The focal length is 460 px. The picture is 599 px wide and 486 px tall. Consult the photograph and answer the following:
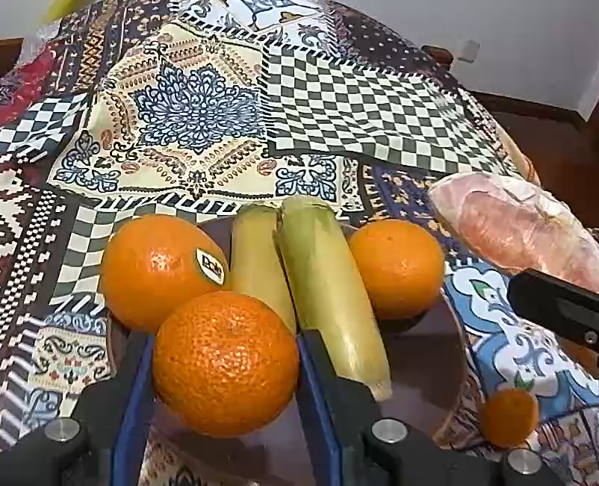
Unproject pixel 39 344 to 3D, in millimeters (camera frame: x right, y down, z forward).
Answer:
(-128, 52, 199)

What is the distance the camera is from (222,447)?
185 millimetres

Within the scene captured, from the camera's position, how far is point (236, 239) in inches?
10.66

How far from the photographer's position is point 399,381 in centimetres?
23.6

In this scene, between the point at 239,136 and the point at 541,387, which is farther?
the point at 239,136

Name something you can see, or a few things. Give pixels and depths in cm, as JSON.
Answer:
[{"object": "dark brown plate", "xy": [420, 367], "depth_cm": 24.1}, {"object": "patchwork tablecloth", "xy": [189, 104], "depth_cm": 41.1}, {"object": "small mandarin", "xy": [511, 416], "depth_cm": 21.3}]

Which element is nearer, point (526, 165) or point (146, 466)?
point (146, 466)

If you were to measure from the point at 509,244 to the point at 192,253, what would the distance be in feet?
0.450

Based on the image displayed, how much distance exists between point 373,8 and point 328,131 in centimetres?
123.9

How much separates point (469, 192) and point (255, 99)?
32.5 centimetres

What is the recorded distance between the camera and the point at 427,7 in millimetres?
1443

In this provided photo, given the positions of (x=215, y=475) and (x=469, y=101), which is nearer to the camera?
(x=215, y=475)

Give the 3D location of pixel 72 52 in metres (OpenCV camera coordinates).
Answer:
(-0.258, -0.224, 0.455)

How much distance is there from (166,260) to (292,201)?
0.253ft

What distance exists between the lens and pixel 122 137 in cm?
36.0

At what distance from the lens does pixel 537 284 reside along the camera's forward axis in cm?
14.4

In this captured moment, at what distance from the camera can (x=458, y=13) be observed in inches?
58.48

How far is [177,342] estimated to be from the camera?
10.4cm
